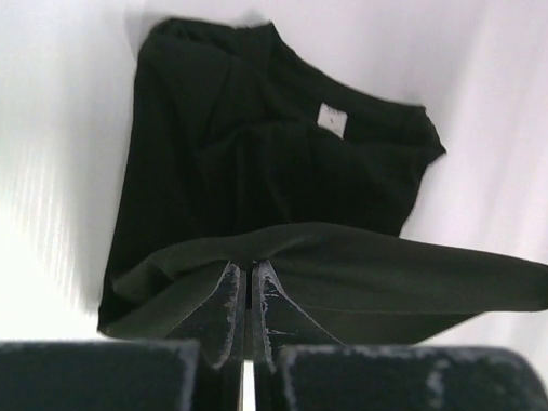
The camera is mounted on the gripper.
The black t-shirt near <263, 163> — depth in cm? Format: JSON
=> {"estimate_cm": 30.9}
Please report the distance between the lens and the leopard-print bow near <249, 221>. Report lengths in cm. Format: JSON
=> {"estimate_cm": null}
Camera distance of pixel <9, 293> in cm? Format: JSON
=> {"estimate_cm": 25.6}
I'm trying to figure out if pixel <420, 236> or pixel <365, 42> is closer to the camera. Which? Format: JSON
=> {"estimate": "pixel <365, 42>"}
